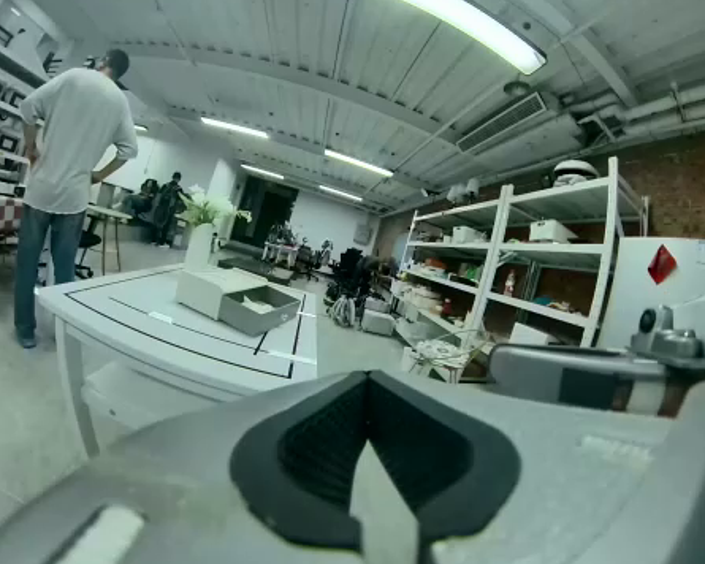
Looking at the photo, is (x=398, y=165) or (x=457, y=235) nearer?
(x=457, y=235)

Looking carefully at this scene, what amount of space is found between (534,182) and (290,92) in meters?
3.123

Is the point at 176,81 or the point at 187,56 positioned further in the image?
the point at 176,81

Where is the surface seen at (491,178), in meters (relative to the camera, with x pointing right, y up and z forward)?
(1.782, 1.278, 2.587)

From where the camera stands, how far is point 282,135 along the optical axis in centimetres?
373.2

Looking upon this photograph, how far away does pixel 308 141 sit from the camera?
3827 mm

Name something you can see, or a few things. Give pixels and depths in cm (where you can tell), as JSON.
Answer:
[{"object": "table", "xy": [165, 336], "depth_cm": 36.6}, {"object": "person", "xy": [68, 179]}]

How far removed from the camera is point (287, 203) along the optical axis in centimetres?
513.7

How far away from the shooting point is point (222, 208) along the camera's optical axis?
2.155ft

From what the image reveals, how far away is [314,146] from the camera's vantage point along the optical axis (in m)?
3.844

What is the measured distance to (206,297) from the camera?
0.496 m

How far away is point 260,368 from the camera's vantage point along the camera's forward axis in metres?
0.401

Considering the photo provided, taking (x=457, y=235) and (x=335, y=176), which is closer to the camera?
(x=457, y=235)

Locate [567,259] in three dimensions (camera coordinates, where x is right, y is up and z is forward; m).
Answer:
(1.499, 0.113, 1.326)

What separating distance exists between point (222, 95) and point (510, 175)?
13.830 ft

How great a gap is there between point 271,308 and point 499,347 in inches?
24.85

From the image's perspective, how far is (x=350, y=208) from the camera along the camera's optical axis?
518.6 centimetres

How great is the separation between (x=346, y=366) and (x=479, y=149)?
8.680ft
